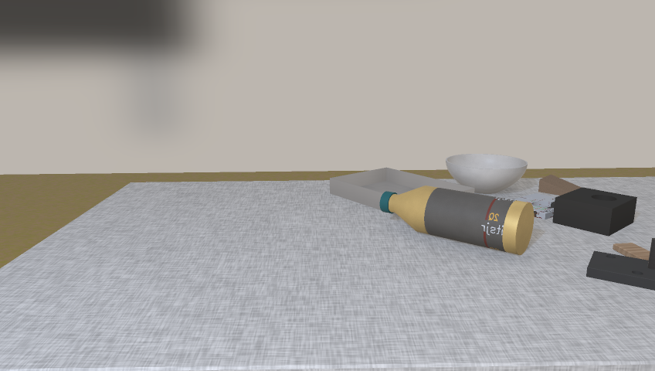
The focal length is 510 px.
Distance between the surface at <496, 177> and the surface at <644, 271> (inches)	13 in
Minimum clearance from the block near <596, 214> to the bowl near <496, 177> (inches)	4 in
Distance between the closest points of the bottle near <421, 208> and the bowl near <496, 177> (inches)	6 in
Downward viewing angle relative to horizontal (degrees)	14°
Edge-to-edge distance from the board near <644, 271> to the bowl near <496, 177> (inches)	10 in
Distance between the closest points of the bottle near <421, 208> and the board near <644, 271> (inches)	3 in
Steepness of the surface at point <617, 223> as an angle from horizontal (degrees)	90°
